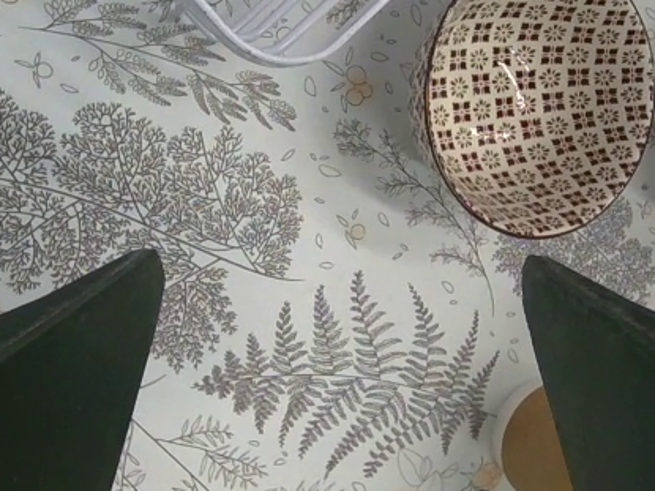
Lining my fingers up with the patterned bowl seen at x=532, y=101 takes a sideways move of 3.6 inches right.
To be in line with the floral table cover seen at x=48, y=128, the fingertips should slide 4.5 inches left.
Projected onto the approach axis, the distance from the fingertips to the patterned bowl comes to 5.8 inches.
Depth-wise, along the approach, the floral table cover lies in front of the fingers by 3.5 inches.
